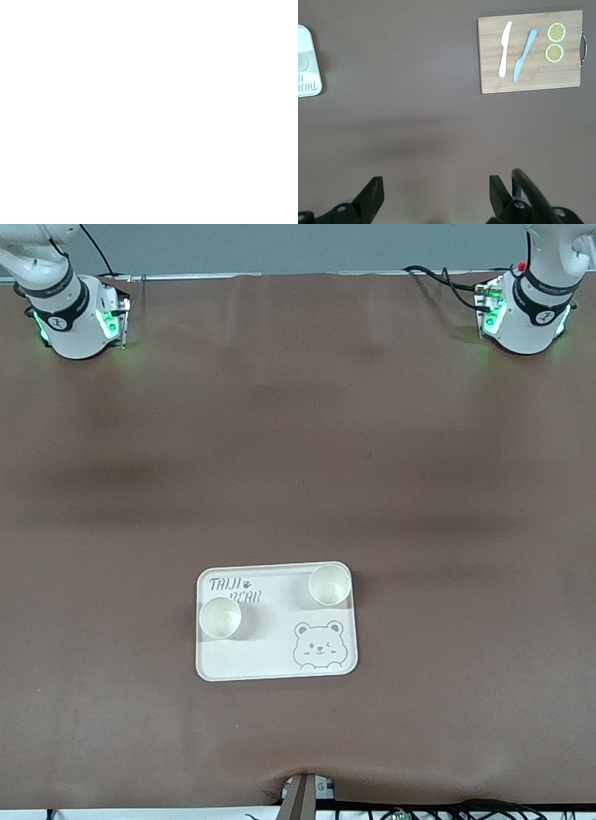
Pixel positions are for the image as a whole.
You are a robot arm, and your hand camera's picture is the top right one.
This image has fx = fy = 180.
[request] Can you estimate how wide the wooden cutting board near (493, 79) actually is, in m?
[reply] Approx. 0.240m.
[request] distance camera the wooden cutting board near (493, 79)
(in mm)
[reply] Approx. 586mm.
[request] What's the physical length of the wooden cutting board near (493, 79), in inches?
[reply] Approx. 14.0in.
